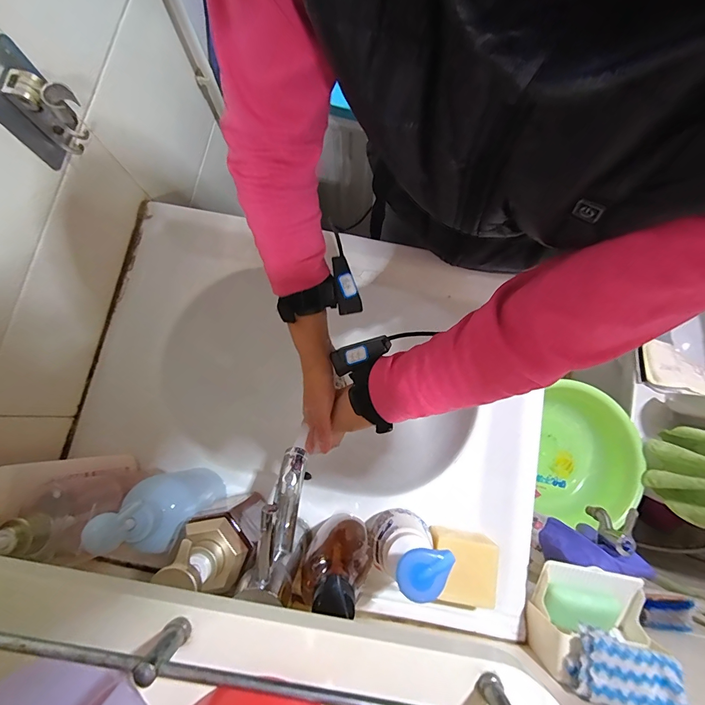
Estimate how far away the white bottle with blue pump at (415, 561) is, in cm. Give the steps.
Opposite edges: (369, 518), (441, 593)
True span ≈ 11.5 cm
Apparent span = √((441 - 369)² + (593 - 518)²) = 104 px
Focal length ≈ 370 px
Depth = focal length × true span / apparent span = 370 × 11.5 / 104 = 40.9 cm
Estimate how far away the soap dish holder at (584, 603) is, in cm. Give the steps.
Opposite edges: (528, 645), (659, 646)
True span ≈ 14.6 cm
Apparent span = √((659 - 528)² + (646 - 645)²) = 131 px
Depth = focal length × true span / apparent span = 370 × 14.6 / 131 = 41.2 cm
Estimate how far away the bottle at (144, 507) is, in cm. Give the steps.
Opposite edges: (95, 556), (207, 469)
True span ≈ 15.0 cm
Apparent span = √((207 - 95)² + (556 - 469)²) = 142 px
Depth = focal length × true span / apparent span = 370 × 15.0 / 142 = 39.1 cm
